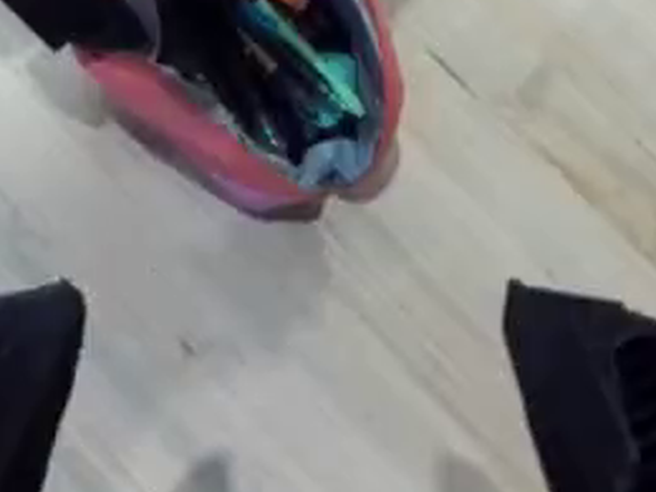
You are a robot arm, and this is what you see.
Camera-to-bag @ (339, 142) range? The depth is 464mm.
Tell me the distance from the viewpoint to the spot at pixel (626, 450). 131mm.
How far is the spot at pixel (84, 357) from where the picture was taken? 463mm or so.
